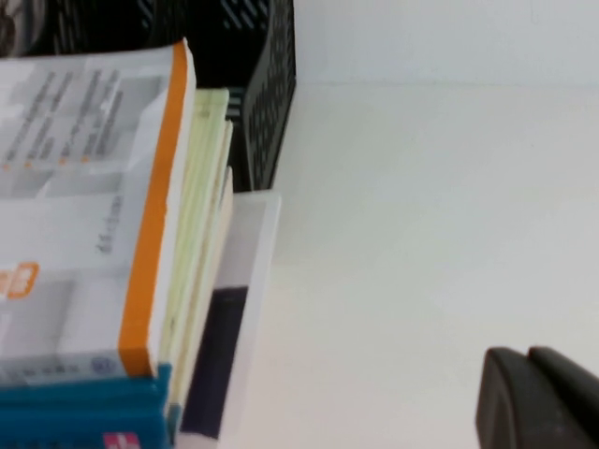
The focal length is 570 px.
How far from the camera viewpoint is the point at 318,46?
0.554 meters

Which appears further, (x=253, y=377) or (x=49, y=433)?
(x=253, y=377)

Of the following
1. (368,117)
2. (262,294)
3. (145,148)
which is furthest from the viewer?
(368,117)

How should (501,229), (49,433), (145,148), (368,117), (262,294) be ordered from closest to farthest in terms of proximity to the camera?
1. (49,433)
2. (145,148)
3. (262,294)
4. (501,229)
5. (368,117)

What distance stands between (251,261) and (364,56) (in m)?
0.326

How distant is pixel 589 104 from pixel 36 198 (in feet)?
1.614

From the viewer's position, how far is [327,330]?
328mm

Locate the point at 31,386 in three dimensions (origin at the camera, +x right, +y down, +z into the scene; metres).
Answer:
(-0.075, 0.042, 0.162)

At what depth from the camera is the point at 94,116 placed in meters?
0.250

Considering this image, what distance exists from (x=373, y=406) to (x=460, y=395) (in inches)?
1.76

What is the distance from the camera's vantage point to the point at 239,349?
0.265 metres

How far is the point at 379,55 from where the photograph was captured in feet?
1.820

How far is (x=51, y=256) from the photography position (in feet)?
0.609

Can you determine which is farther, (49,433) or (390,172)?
(390,172)

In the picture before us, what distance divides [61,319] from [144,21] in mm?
420

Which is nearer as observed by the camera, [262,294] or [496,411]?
[496,411]

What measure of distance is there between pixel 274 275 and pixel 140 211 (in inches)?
6.80

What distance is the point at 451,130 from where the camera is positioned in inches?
19.51

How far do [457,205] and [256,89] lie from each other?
0.547 feet

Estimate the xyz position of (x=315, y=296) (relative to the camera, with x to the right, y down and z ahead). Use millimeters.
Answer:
(11, 37, 350)

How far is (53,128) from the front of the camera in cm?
24.4

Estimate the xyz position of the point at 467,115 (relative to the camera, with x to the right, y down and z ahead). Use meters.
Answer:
(0.153, -0.110, 0.515)

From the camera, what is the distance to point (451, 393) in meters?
0.293
